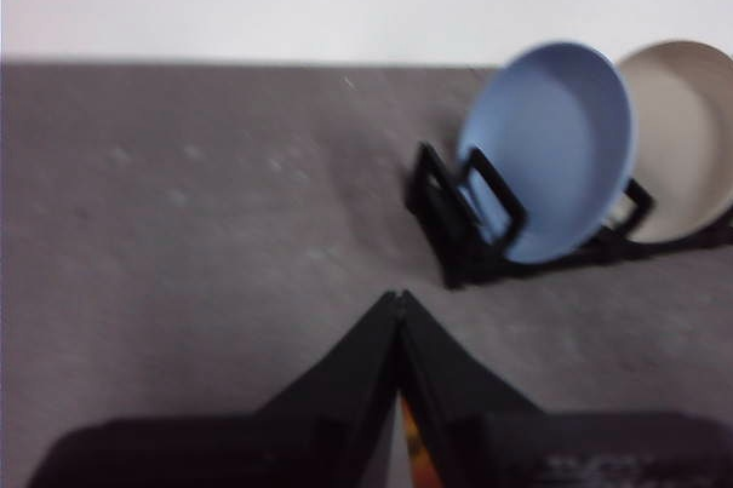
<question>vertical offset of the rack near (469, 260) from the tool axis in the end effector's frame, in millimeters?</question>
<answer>Move 144 mm down.</answer>
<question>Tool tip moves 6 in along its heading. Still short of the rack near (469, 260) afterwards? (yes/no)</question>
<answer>Yes</answer>
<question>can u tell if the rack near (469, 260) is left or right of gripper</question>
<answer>Should be right.</answer>
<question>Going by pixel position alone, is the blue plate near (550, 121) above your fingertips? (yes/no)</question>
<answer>Yes.</answer>
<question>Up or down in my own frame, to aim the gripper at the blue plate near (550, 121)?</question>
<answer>Move down.</answer>
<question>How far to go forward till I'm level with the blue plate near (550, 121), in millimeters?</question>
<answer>Close to 403 mm.</answer>
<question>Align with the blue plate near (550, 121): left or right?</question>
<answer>Going by the photo, right.</answer>
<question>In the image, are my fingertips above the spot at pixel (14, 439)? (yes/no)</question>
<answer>Yes.</answer>
